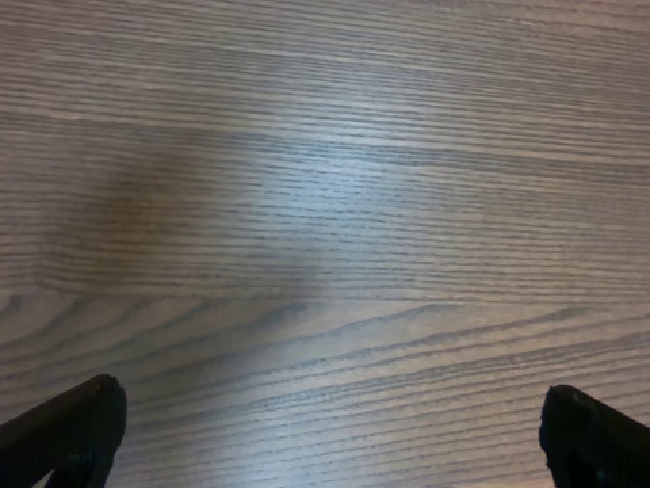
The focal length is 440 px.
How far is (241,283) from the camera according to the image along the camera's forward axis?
0.806 ft

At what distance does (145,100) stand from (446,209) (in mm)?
176

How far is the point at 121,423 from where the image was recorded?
0.097m

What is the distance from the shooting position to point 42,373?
232mm

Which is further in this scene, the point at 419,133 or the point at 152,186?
the point at 419,133

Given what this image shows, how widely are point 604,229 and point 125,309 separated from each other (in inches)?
11.75

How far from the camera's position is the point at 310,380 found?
0.259 m

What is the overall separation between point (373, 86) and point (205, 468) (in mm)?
238

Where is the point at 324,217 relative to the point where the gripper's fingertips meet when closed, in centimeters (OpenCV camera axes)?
(-0.2, -4.9, 15.5)

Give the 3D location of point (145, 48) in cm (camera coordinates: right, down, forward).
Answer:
(-9.1, -9.9, 22.4)

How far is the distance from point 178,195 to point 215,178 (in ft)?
0.072

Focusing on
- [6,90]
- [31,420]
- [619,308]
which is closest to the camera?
[31,420]

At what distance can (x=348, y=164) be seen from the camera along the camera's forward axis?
249 millimetres

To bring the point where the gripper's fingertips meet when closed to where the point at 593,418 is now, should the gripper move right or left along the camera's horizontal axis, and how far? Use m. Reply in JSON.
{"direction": "right", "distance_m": 0.046}

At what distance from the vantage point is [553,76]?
26.6cm

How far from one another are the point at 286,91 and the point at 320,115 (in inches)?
0.88

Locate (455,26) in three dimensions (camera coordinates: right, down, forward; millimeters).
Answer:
(76, -126, 251)

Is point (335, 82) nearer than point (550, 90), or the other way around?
point (335, 82)

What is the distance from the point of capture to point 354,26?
0.241m

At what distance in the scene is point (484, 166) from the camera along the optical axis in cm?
26.4

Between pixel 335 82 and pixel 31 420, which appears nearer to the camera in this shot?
pixel 31 420

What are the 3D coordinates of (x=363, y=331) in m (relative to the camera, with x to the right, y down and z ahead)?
(0.023, 0.052, 0.261)

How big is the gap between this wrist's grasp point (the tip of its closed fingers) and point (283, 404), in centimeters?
17.5

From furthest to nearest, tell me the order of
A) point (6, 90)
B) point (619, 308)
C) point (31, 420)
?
point (619, 308) → point (6, 90) → point (31, 420)

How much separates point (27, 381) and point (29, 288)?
0.050 meters

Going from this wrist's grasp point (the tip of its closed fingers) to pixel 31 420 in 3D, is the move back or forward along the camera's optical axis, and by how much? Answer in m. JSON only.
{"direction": "back", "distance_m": 0.023}

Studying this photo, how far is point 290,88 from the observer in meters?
0.239
